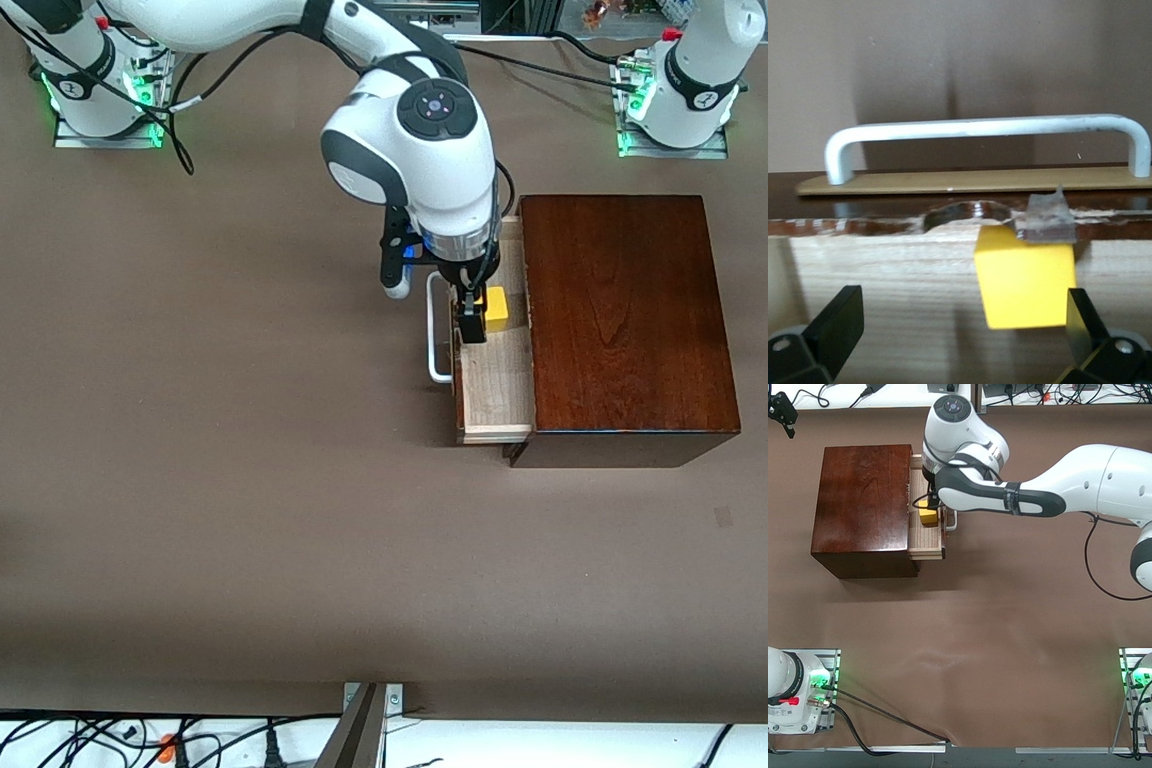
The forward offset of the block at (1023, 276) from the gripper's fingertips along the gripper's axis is 2.1 centimetres.
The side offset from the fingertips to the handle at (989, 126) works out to 1.0 centimetres to the right.
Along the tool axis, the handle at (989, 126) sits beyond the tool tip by 1.6 centimetres.
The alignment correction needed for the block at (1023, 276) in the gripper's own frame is 2.9 centimetres to the right and 0.0 centimetres up.
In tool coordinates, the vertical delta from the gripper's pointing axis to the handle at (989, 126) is 8.0 centimetres up.
